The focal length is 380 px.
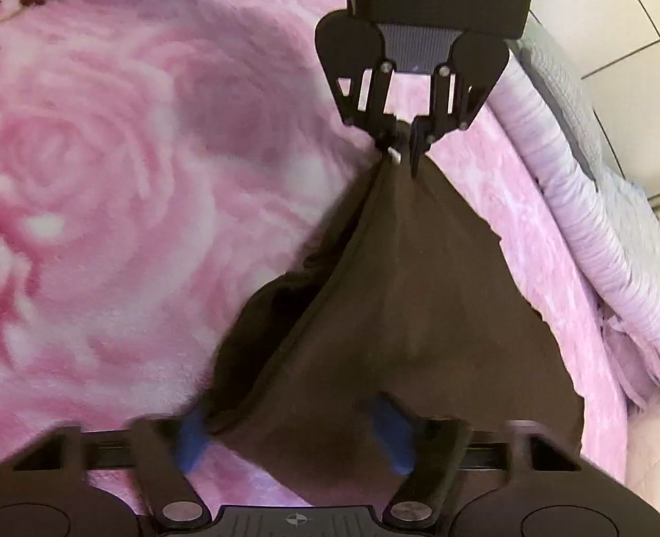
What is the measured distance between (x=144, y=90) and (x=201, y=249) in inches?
3.84

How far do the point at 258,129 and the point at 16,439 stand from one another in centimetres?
20.1

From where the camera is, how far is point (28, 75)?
0.421 feet

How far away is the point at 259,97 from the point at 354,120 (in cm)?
7.0

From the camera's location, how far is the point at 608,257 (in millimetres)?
739

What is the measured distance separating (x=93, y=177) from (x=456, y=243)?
0.272m

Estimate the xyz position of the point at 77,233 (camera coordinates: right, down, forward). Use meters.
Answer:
(-0.096, -0.016, 0.127)

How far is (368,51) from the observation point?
21.9 centimetres

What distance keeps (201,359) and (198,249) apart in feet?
0.159

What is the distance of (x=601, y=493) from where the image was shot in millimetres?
52

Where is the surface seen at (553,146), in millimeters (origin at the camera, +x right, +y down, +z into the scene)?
(459, -256, 674)

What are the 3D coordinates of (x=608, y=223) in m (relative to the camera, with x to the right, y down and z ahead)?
(0.645, -0.118, 0.723)

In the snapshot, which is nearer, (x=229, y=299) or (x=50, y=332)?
(x=50, y=332)

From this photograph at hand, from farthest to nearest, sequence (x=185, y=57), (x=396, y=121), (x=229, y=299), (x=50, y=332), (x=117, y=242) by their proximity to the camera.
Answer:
(x=396, y=121), (x=185, y=57), (x=229, y=299), (x=117, y=242), (x=50, y=332)

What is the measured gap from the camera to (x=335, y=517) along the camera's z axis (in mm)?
54

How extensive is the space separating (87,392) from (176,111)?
0.147 m

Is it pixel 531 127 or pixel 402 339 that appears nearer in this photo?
pixel 402 339

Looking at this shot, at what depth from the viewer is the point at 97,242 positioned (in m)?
0.131

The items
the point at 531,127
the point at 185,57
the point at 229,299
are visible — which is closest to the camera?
the point at 229,299

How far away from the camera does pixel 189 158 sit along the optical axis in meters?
0.179

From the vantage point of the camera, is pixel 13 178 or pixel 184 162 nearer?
pixel 13 178

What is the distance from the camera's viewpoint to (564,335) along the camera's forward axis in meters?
0.528

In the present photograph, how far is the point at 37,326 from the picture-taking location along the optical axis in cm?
10.7
